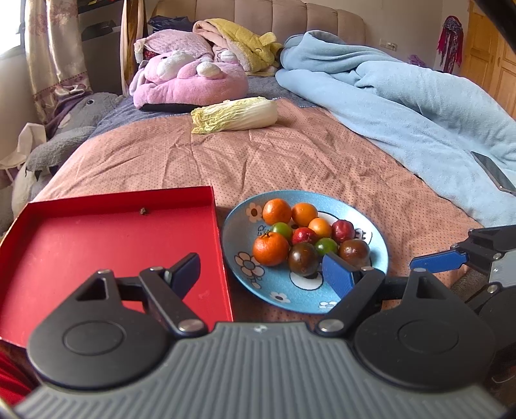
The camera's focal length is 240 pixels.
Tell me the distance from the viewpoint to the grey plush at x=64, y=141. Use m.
0.672 meters
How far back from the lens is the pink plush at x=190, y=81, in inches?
23.2 inches
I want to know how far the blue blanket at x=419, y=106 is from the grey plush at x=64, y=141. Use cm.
119.3 centimeters
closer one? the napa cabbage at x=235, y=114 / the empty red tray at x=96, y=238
the empty red tray
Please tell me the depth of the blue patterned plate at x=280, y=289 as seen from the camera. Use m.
0.242 meters
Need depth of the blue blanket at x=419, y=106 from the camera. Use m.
0.506 meters
